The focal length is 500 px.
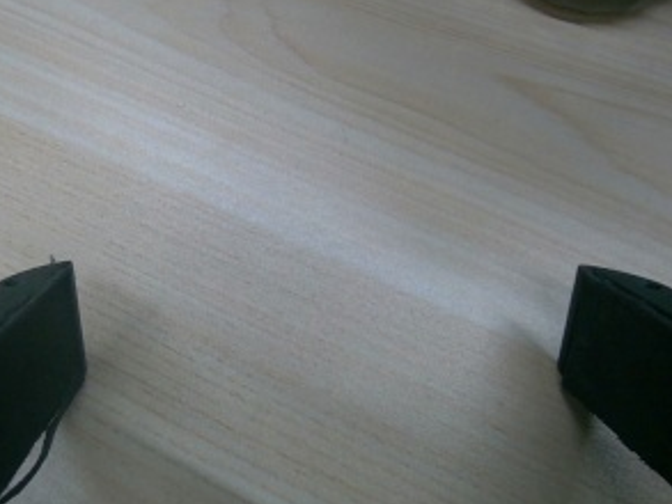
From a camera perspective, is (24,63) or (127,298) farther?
(24,63)

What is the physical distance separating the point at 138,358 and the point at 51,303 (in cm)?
3.1

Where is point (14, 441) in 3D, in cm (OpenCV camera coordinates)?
(-4.4, 2.6, 6.3)

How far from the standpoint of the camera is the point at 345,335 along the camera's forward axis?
4.20 inches

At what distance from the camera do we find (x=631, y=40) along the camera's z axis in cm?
15.5

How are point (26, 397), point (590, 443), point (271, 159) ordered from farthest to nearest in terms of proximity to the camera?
point (271, 159)
point (590, 443)
point (26, 397)

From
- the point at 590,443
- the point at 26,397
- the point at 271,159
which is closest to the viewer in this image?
the point at 26,397

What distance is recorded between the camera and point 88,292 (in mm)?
104

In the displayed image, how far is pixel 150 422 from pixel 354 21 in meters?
0.124

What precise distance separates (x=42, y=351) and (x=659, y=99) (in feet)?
0.534

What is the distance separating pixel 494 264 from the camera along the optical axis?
11.9cm

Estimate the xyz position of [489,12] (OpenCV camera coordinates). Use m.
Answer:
(0.046, -0.073, 0.156)

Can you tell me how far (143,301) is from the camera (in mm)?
104

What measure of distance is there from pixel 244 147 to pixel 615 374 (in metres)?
0.091

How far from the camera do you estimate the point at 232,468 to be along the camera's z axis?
9.2cm

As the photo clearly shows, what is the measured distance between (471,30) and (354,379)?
0.110 m

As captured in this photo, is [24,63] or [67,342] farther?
[24,63]

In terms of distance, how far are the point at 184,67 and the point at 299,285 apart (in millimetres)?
73

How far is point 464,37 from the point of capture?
0.150 metres

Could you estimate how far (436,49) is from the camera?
0.147m

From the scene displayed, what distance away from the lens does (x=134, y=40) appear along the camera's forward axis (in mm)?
138

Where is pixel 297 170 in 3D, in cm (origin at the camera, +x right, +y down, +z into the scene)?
(-1.0, -2.0, 12.4)
